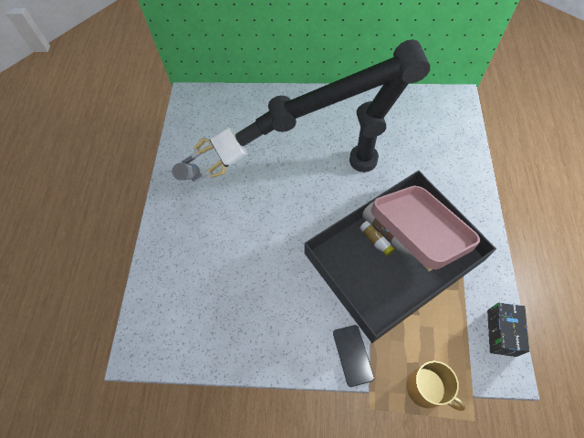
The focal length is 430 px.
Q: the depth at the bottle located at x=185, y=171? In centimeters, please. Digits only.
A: 116.3
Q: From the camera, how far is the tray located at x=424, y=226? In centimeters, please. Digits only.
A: 111.4
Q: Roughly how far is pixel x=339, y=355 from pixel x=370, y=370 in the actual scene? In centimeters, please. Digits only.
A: 8.2
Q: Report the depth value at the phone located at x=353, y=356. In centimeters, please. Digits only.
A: 106.4
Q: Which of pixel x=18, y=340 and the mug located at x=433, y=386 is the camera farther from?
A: pixel x=18, y=340
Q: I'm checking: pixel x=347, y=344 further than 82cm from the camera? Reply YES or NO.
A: YES.
